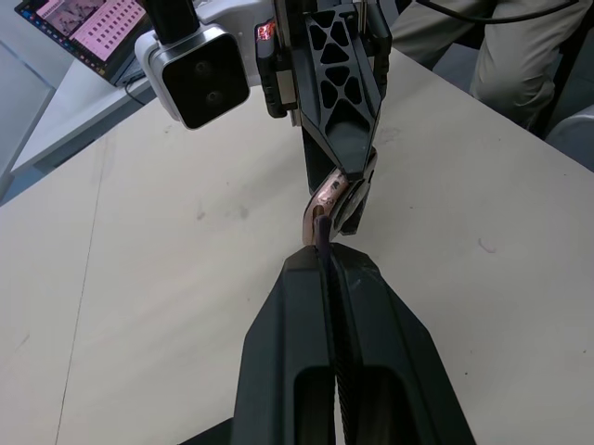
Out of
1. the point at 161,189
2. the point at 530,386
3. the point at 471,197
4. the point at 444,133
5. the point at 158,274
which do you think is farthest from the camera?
the point at 161,189

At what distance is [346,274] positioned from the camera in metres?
0.076

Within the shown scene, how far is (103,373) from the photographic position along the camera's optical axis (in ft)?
0.932

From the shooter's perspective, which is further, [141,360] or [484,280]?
[141,360]

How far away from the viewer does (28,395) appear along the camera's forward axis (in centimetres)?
30.9

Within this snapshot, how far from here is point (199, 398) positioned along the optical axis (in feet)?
0.763

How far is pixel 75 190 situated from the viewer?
53.1cm

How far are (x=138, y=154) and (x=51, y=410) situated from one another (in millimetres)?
329

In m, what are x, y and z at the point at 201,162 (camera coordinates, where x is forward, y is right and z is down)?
(0.411, -0.106, -0.068)

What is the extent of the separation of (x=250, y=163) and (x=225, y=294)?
0.145 meters

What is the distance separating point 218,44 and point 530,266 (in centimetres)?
19.5

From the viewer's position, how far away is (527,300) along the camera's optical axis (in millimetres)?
178

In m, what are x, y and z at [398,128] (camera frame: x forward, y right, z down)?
(0.297, 0.084, -0.077)

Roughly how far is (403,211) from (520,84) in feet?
2.412

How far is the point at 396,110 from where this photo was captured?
31.2 centimetres

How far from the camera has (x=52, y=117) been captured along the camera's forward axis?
1037 mm

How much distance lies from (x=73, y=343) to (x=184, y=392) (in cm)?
15.0

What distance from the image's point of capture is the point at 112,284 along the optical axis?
1.146 ft

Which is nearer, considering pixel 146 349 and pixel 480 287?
pixel 480 287

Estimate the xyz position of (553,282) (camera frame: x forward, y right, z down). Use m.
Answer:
(0.178, 0.128, 0.030)

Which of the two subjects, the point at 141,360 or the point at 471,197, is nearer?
the point at 471,197

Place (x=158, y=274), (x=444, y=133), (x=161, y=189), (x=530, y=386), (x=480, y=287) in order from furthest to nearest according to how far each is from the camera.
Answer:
1. (x=161, y=189)
2. (x=158, y=274)
3. (x=444, y=133)
4. (x=480, y=287)
5. (x=530, y=386)

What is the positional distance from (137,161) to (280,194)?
10.78 inches
